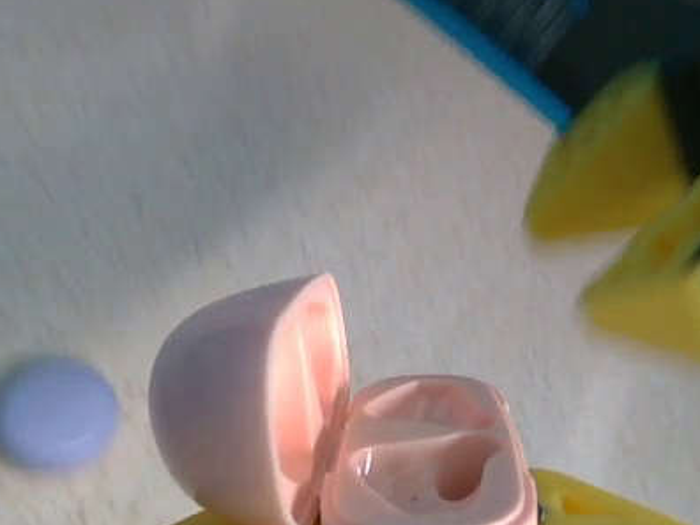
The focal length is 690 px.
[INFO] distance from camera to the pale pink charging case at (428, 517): 58 millimetres
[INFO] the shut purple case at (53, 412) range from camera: 307 millimetres
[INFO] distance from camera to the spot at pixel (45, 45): 454 millimetres
